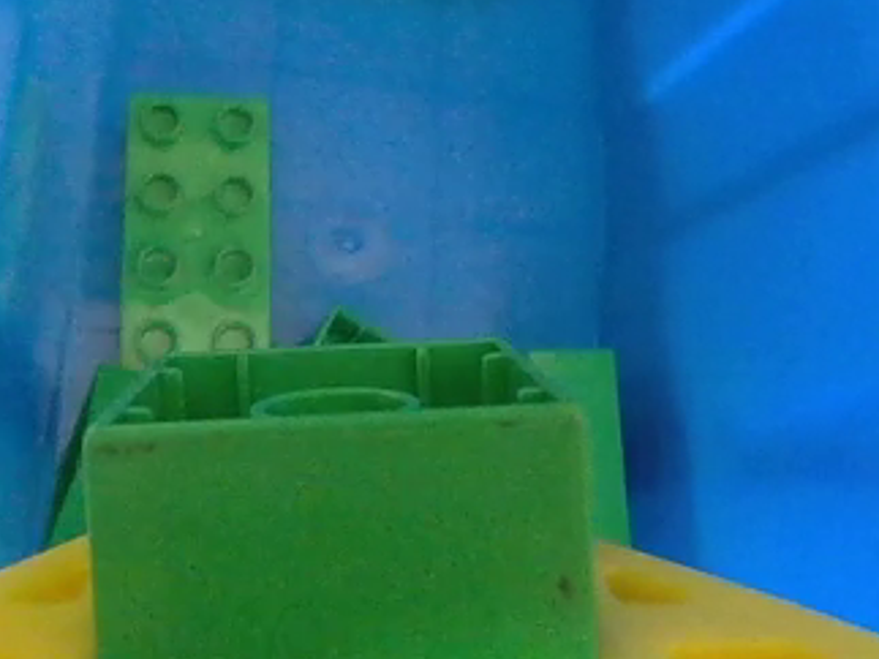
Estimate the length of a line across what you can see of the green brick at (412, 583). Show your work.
True size: about 3.1 cm
Edge pixels: (94, 594), (594, 578)
Size in the image = sqrt((594 - 94)^2 + (594 - 578)^2) = 500 px
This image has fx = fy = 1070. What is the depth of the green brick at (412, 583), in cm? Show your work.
Distance = focal length * true size / size in the image = 1070 * 3.1 / 500 = 6.6 cm
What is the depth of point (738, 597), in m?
0.077
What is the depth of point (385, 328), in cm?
25.1
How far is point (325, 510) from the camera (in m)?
0.066
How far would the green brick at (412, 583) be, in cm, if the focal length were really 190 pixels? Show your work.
Distance = focal length * true size / size in the image = 190 * 3.1 / 500 = 1.2 cm
